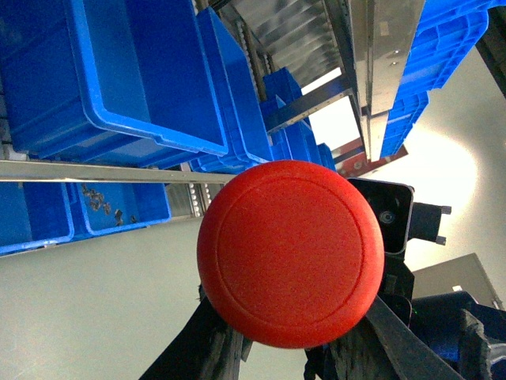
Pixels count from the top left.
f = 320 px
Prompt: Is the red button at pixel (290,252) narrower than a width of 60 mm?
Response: yes

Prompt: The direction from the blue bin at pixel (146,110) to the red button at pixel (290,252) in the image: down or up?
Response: down

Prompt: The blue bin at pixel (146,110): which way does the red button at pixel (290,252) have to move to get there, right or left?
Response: left

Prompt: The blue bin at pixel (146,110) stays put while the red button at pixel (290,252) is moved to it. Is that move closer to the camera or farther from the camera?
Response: farther

